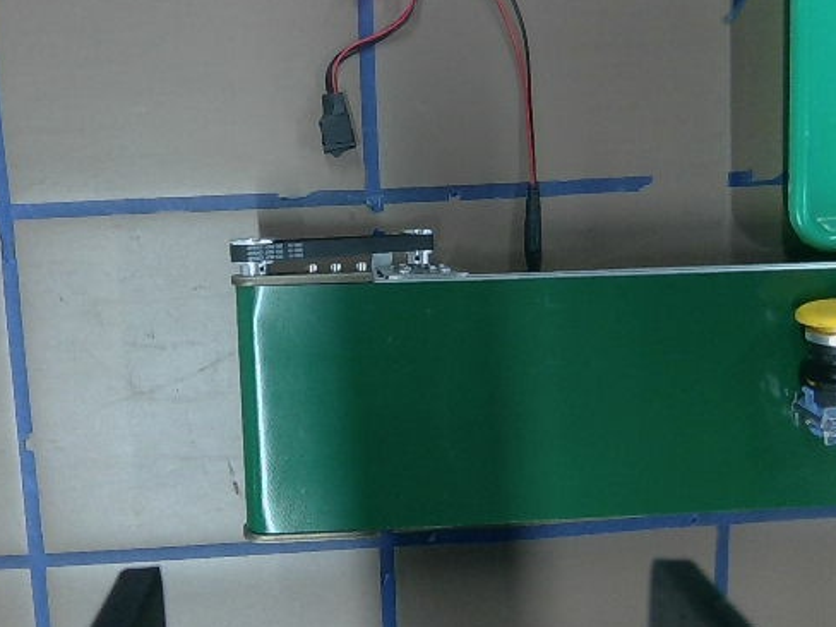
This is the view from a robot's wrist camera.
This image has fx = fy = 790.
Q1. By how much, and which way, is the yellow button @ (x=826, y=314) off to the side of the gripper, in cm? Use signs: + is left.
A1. -27.1

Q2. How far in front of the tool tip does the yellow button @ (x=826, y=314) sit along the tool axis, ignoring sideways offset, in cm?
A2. 31.0

